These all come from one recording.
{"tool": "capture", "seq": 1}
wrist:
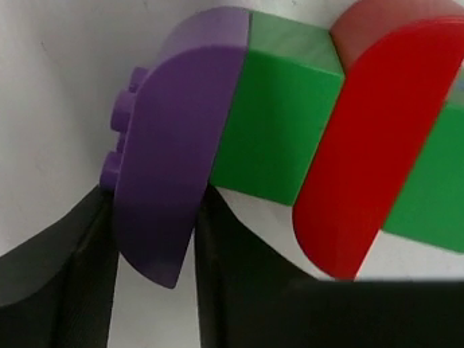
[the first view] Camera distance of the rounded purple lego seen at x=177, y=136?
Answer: About 109 mm from the camera.
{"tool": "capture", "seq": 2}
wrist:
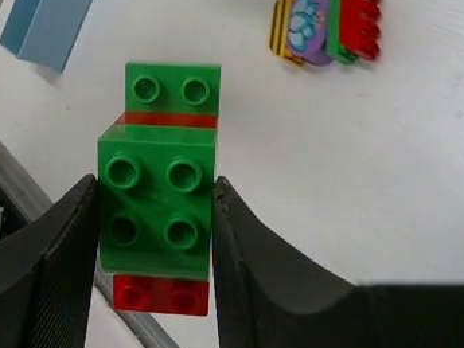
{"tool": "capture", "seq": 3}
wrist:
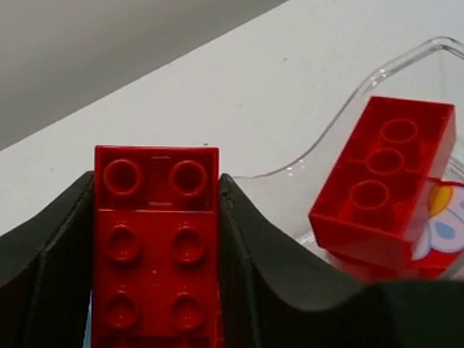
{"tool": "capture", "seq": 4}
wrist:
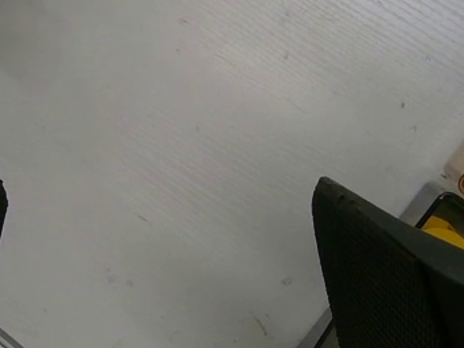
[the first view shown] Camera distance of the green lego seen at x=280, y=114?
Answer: It's roughly 107 mm from the lens.
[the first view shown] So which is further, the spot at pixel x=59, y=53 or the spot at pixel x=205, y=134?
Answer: Farther: the spot at pixel x=59, y=53
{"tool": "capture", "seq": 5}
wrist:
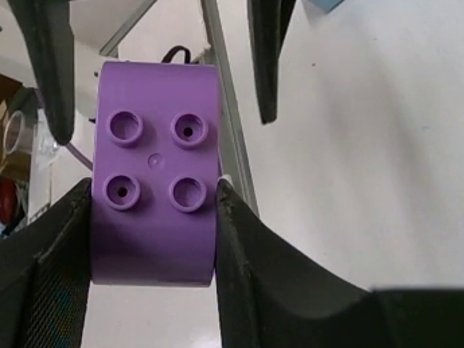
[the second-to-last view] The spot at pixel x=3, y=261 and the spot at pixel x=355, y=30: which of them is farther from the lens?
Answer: My answer is the spot at pixel x=3, y=261.
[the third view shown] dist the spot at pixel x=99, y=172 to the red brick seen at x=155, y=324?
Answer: approx 39 mm
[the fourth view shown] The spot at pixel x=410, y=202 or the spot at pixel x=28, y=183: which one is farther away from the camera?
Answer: The spot at pixel x=28, y=183 lies farther out.
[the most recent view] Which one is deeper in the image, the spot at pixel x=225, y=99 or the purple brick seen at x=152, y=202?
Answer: Looks like the spot at pixel x=225, y=99.
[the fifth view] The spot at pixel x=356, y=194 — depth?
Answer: Somewhere near 504 mm.
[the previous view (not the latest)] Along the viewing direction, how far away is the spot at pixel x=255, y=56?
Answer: Estimated at 365 mm.
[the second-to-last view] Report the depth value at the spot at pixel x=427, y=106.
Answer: 348 mm.
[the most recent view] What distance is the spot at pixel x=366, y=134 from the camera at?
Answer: The camera is 512 mm from the spot at pixel x=366, y=134.
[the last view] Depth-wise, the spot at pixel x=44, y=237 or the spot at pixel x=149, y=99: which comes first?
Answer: Closer: the spot at pixel x=44, y=237
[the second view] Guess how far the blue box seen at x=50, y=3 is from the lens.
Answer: Maybe 664 mm.
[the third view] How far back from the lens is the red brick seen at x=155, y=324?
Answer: 126 mm or so.
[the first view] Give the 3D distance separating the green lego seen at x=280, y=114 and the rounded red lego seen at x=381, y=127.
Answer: ~20 mm
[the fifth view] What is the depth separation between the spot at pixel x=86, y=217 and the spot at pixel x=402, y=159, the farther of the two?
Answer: That's about 355 mm.
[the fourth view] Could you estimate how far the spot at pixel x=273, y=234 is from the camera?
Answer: Approximately 381 mm.
